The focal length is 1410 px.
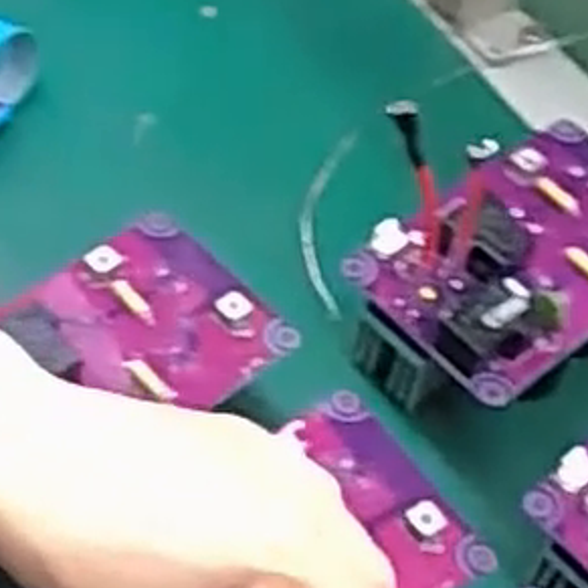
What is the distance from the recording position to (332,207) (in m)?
0.644

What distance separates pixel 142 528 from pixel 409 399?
289mm

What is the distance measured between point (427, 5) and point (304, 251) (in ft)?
0.587

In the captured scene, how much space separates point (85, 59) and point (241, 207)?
114 mm

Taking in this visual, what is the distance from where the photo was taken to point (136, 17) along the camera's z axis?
70.8 centimetres

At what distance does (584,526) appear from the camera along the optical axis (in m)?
0.508

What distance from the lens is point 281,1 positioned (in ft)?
2.402

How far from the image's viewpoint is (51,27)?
697mm

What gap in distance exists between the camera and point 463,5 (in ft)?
2.384

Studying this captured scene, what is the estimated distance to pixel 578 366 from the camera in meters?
0.621

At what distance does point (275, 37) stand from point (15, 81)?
139 mm

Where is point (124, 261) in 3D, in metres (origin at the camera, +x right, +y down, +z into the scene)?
(-0.066, -0.013, 0.543)

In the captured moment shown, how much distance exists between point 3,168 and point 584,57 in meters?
0.301

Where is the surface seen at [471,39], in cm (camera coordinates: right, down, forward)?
(9.1, -13.2, 73.7)

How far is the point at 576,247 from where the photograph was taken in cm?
58.1

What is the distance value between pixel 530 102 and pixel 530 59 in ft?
0.072

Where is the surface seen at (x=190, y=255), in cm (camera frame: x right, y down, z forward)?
(-4.0, -1.5, 55.3)

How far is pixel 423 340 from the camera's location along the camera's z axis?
21.92 inches
